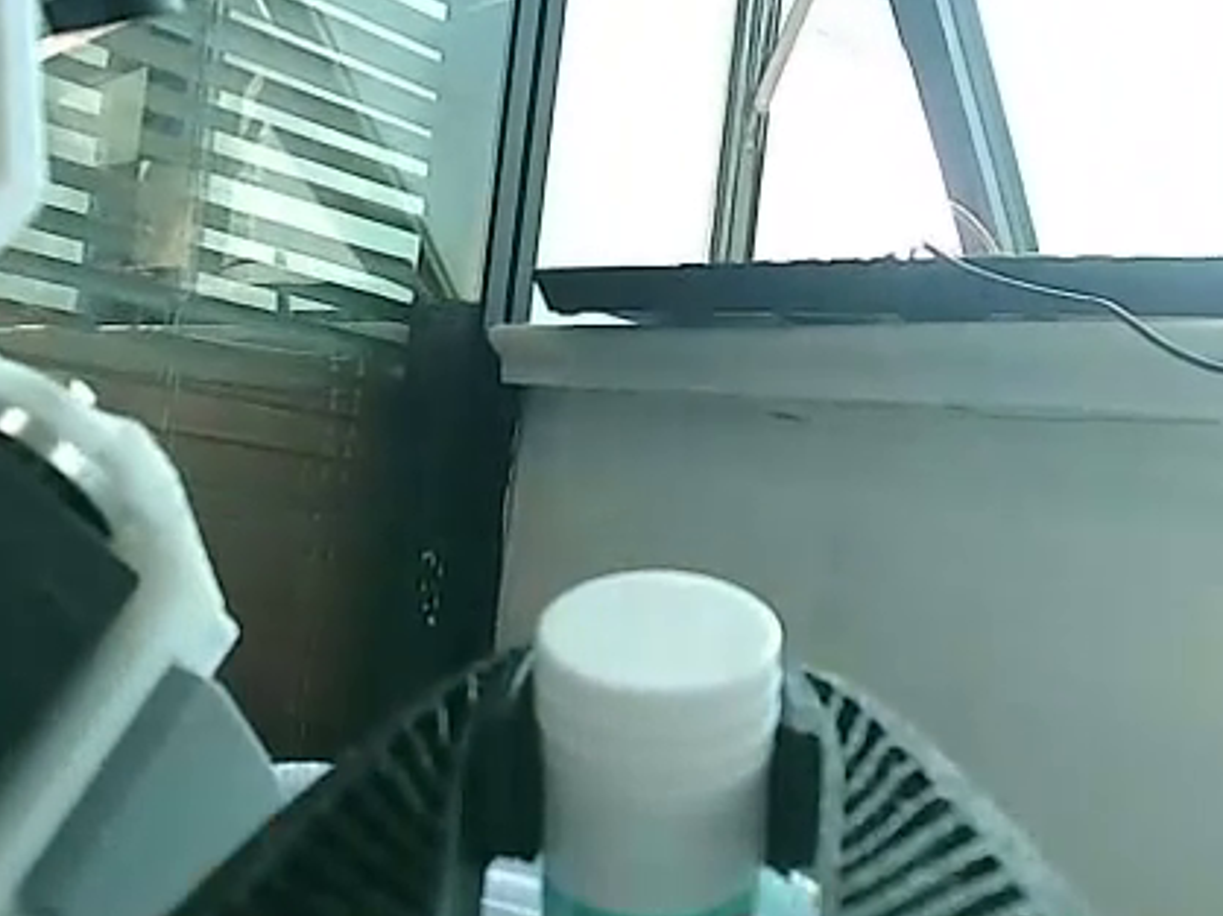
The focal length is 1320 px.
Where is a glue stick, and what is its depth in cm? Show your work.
Position in the image: (630, 788)
Edge pixels: (542, 856), (762, 856)
Size in the image = 762 - 542 = 220 px
True size: about 2.0 cm
Depth = focal length * true size / size in the image = 1320 * 2.0 / 220 = 12.0 cm
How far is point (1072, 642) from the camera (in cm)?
49.0
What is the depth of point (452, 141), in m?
0.735
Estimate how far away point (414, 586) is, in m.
0.724
